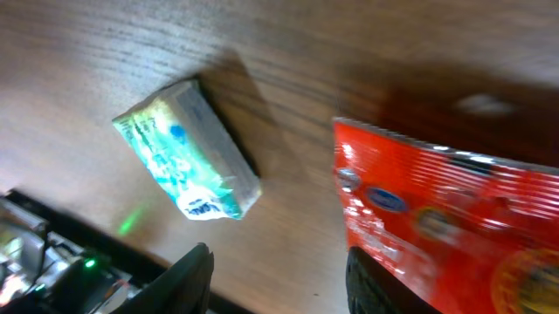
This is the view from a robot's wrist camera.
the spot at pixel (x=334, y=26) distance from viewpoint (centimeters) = 9.7
